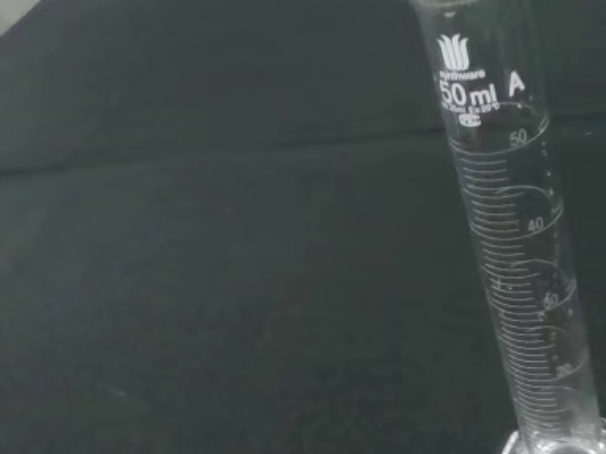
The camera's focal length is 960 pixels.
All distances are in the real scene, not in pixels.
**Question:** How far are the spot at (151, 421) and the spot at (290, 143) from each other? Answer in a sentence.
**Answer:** distance from the spot at (151, 421) to the spot at (290, 143) is roughly 22.7 centimeters

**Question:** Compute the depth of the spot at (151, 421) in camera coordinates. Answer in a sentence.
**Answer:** The image puts the spot at (151, 421) at a depth of 44.0 centimeters.

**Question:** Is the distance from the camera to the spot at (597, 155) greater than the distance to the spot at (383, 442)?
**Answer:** Yes.

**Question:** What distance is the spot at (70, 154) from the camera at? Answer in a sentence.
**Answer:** From the lens, the spot at (70, 154) is about 69.2 centimeters away.

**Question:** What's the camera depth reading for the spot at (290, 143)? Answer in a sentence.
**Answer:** From the lens, the spot at (290, 143) is about 60.6 centimeters away.

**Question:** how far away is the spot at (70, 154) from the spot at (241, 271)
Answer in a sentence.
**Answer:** The segment joining the spot at (241, 271) and the spot at (70, 154) has a length of 23.6 centimeters.

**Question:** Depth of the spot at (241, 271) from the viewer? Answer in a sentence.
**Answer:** The camera is separated from the spot at (241, 271) by 51.3 centimeters.

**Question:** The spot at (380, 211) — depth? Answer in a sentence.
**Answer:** By my estimate, the spot at (380, 211) is 51.8 centimeters from the camera.

